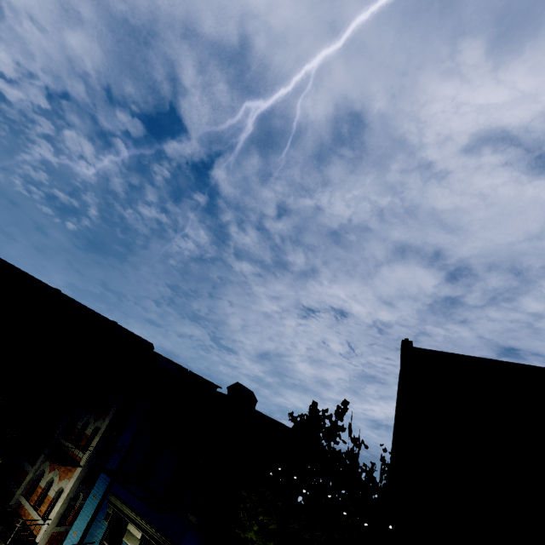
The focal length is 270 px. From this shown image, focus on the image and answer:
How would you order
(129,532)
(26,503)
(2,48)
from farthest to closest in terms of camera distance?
(2,48)
(26,503)
(129,532)

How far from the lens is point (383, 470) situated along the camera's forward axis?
6832mm

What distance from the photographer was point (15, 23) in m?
73.6

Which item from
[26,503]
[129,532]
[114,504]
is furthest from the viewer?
[26,503]

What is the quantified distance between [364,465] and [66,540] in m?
12.0

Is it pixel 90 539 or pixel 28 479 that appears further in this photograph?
pixel 28 479

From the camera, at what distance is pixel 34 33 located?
7688 centimetres

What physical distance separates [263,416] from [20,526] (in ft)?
36.1

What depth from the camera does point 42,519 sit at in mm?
10953

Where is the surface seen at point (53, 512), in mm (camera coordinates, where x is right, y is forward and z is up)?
(-9153, 11375, -10006)

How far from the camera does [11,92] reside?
262ft

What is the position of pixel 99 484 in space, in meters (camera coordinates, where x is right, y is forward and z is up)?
(-7.01, 11.02, -8.56)

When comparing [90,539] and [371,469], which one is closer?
[371,469]

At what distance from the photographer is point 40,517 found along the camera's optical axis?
38.0 feet

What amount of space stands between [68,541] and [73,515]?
2261 millimetres

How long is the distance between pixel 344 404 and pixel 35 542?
14.6 m

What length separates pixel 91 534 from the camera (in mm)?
10211

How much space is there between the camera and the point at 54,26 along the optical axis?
78312mm

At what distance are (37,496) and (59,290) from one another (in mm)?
12072

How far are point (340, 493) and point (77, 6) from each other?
4851 inches

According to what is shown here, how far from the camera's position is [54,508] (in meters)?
11.5

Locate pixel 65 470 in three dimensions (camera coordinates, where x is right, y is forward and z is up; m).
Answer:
(-9.56, 12.56, -9.13)

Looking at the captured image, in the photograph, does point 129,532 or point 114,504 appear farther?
point 114,504
